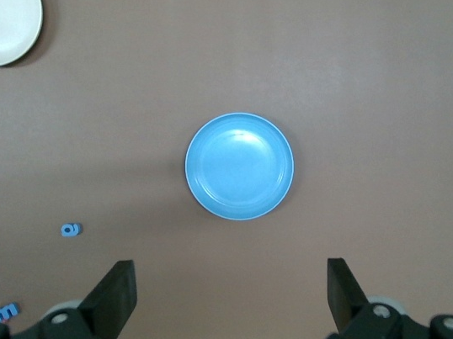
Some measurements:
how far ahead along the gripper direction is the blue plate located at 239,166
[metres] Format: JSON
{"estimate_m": 0.444}
